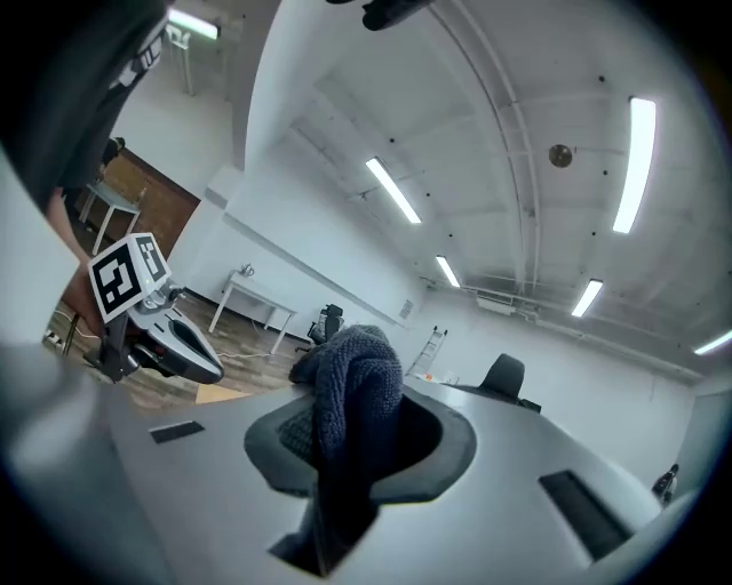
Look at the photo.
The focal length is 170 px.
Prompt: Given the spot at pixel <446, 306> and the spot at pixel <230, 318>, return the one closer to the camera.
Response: the spot at pixel <230, 318>

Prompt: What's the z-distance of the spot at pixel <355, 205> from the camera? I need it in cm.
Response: 343 cm

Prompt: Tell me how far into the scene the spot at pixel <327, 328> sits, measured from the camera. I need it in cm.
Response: 222 cm

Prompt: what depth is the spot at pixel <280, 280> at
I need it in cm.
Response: 305 cm

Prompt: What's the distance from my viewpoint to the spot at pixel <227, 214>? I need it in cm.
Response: 226 cm

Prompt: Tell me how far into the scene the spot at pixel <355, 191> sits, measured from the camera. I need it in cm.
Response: 314 cm

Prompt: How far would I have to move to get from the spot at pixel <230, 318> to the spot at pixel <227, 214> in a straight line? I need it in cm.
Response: 176 cm

